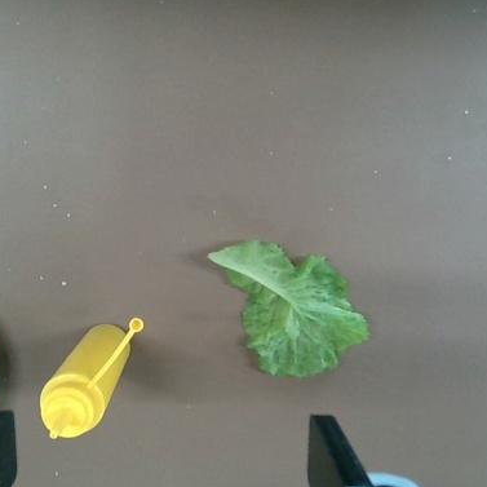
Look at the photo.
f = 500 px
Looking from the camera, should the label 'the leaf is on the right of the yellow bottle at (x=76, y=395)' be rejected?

No

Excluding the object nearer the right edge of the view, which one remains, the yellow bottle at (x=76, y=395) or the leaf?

The yellow bottle

